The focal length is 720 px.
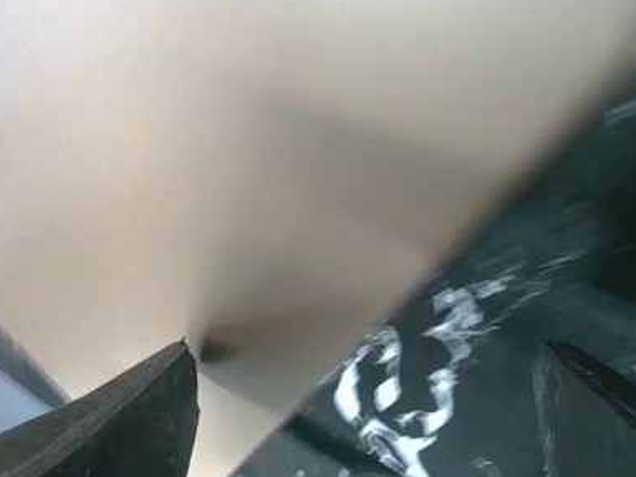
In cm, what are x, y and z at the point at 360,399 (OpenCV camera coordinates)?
(1.5, 5.5, 24.4)

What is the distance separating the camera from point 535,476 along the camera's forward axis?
20.9cm

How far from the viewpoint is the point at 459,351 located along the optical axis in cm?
20.2

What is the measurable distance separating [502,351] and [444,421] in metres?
0.042

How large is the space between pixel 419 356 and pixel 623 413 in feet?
0.391

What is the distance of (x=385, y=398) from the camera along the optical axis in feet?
0.773

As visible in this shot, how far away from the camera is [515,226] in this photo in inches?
6.65

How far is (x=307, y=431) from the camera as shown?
0.283 meters

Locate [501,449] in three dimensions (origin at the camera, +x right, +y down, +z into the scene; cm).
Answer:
(5.6, 6.4, 21.3)

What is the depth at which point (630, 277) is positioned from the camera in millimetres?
156

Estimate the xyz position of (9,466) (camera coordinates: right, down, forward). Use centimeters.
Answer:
(-3.6, 2.7, 8.6)

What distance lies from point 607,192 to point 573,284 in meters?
0.027

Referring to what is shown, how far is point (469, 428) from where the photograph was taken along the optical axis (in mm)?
216

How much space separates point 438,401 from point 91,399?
13.2 centimetres

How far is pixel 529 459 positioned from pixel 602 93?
117mm

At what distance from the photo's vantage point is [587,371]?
4.62 inches

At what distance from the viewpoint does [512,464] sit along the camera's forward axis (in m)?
0.213
